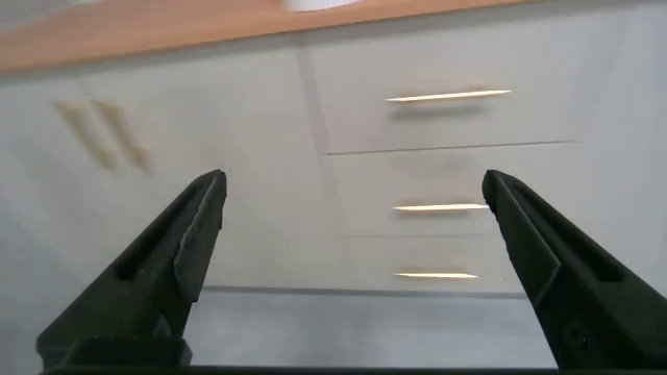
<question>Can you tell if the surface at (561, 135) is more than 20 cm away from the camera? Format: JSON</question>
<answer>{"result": true}</answer>
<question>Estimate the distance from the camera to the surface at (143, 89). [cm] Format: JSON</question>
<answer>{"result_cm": 56.4}</answer>
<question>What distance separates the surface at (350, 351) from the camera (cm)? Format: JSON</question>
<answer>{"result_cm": 85.3}</answer>
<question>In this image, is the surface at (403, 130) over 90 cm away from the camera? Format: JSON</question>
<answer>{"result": false}</answer>
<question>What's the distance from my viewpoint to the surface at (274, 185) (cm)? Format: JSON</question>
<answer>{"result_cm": 68.6}</answer>
